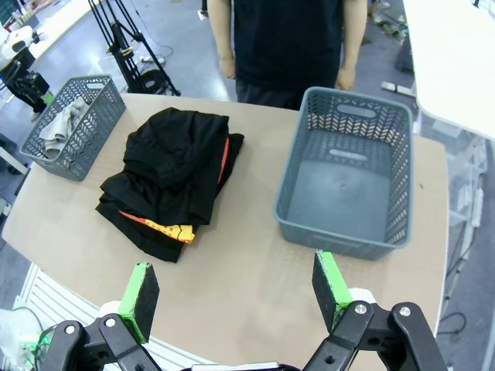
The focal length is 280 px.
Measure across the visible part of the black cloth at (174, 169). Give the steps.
Physical span: about 30.6 cm
Opposite edges: (134, 243), (205, 113)
Apparent span = sqrt((205 - 134)^2 + (243 - 113)^2) = 148 px
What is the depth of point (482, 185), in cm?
138.4
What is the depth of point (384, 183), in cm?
55.8
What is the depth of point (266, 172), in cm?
61.4
